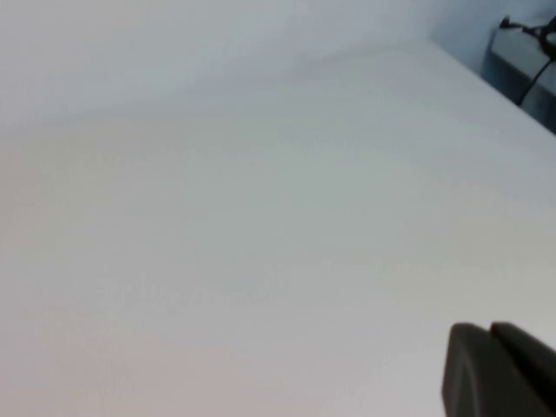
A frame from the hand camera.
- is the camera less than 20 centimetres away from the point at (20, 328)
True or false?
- False.
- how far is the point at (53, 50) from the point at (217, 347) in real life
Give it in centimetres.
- 35.4 centimetres.
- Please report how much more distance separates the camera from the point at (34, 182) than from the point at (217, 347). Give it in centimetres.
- 11.3 centimetres.
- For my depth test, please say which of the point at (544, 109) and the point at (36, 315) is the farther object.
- The point at (544, 109).
